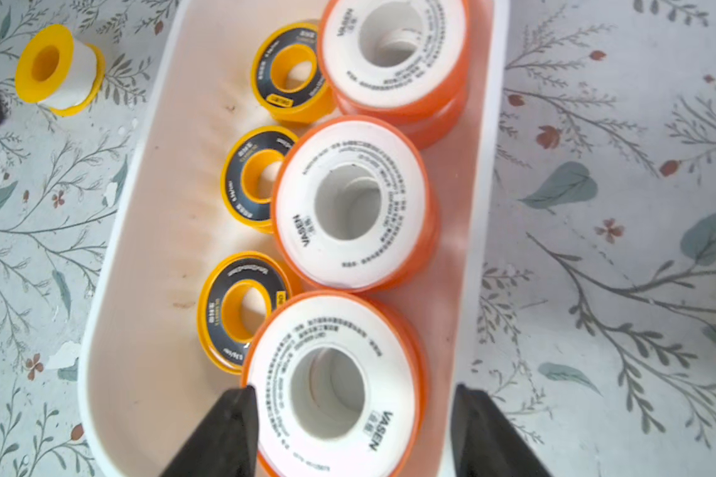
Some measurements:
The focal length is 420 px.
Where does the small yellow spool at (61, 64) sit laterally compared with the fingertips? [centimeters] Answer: 21.1 centimeters left, roughly.
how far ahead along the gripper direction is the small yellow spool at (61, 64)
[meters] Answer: The small yellow spool at (61, 64) is 0.239 meters ahead.
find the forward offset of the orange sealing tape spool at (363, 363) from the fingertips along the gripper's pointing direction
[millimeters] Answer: Around 53 millimeters to go.
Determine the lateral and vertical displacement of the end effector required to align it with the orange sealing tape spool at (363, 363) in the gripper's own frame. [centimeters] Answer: Aligning the claw with the orange sealing tape spool at (363, 363) in the end effector's frame takes 0.4 centimeters right and 4.5 centimeters down.
